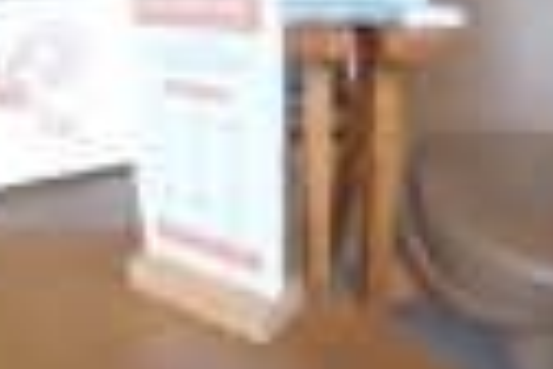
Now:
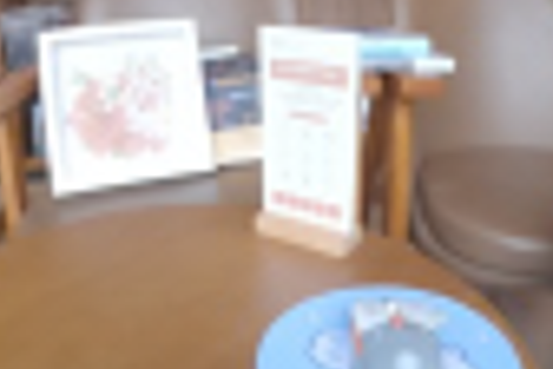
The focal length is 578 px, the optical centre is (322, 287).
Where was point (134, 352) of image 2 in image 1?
out of view
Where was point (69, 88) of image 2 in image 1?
out of view
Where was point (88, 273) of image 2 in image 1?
out of view
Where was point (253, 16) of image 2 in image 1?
out of view
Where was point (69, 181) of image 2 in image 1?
out of view
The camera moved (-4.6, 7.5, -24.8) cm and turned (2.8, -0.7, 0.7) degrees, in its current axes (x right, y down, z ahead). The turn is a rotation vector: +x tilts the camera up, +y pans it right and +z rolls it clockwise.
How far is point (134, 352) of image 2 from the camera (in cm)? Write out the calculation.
In image 1: out of view, so can't triangulate
Depth by eye ≈ 44.0 cm
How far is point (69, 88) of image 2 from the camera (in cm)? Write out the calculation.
In image 1: out of view, so can't triangulate
Depth by eye ≈ 86.2 cm
